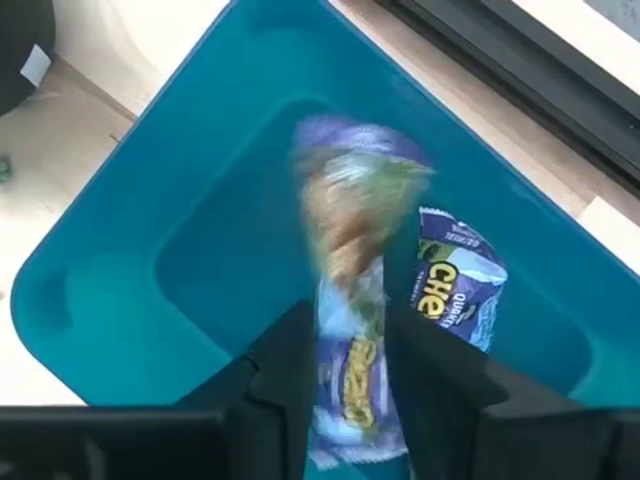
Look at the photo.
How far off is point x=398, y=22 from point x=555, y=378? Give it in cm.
About 15.0 cm.
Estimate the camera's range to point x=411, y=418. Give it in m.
About 0.085 m.
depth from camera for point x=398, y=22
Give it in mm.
About 167 mm.
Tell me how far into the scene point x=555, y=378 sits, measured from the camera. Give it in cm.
About 16.8 cm.
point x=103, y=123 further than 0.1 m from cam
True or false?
True.
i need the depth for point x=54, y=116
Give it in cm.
About 18.3 cm.
